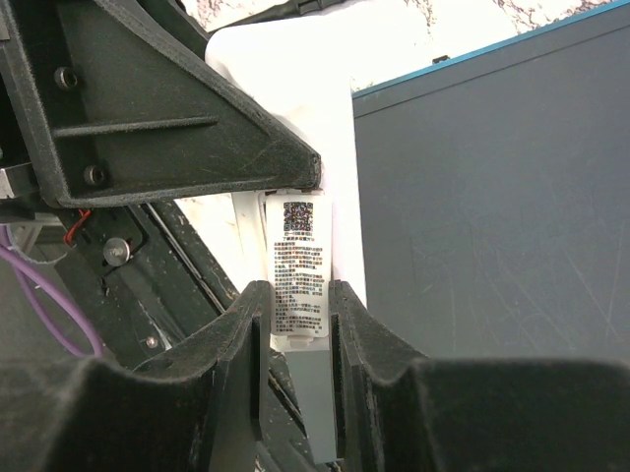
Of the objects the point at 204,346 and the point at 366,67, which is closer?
the point at 204,346

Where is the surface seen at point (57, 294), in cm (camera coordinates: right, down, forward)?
(-21.1, 4.6, 31.0)

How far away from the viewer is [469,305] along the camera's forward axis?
299 mm

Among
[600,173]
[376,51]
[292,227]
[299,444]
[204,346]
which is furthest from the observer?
[299,444]

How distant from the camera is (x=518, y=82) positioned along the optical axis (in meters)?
0.288

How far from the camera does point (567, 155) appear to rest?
0.929 feet

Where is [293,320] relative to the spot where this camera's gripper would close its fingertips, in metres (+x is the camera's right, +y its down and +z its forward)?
(-0.003, 0.012, 0.000)

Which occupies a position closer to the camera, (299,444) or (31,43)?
(31,43)

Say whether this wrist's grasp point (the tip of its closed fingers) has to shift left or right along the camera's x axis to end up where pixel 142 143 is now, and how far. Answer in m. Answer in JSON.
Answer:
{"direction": "left", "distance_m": 0.052}

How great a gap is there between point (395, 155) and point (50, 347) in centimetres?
41.7

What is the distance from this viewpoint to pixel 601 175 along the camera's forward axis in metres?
0.279

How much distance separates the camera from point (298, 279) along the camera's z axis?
147mm

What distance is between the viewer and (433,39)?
339 mm

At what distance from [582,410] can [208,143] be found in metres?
0.119

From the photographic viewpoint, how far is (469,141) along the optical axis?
0.296m

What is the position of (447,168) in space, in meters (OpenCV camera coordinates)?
(0.101, -0.054, 0.300)

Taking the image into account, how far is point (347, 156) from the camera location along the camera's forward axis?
0.137m

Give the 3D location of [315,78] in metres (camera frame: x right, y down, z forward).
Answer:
(-0.001, -0.052, 0.124)

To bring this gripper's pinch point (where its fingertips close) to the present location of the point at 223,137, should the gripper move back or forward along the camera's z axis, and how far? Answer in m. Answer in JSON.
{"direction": "back", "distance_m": 0.025}

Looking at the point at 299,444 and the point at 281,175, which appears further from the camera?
the point at 299,444

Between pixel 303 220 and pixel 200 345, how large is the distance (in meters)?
0.070

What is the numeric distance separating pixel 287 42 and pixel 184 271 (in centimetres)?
31.4

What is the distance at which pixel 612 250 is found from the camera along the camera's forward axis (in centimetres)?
27.9

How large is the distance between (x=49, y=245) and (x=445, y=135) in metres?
0.420

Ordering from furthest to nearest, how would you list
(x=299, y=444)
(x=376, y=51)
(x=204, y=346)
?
(x=299, y=444)
(x=376, y=51)
(x=204, y=346)

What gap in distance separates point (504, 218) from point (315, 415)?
221 mm

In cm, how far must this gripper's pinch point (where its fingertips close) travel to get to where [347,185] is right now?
4.3
